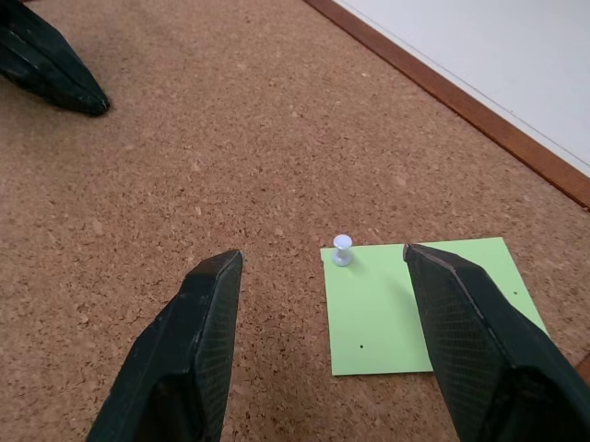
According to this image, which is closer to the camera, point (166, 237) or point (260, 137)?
point (166, 237)

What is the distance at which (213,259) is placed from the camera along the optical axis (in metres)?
0.102

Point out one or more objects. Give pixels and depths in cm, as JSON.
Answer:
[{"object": "green note", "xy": [376, 305], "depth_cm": 13.4}]

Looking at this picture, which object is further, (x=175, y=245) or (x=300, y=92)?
(x=300, y=92)

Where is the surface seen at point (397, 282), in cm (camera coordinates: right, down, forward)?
(4.1, 2.3, 14.0)

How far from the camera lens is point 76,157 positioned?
0.550 ft

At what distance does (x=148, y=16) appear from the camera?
0.245 m

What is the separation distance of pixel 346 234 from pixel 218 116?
0.305 ft

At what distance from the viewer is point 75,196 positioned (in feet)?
0.507

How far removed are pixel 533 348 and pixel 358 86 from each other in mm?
179

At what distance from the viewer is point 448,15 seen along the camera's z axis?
293mm

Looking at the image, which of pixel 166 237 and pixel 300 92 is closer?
pixel 166 237

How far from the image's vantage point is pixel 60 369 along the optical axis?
0.116 metres

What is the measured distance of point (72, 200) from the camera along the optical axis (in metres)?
0.153

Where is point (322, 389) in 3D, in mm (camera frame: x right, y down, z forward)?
(10, 54, 117)

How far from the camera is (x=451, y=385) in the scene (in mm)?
79

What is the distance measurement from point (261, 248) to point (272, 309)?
2.6 centimetres

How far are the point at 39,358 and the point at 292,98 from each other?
0.532ft
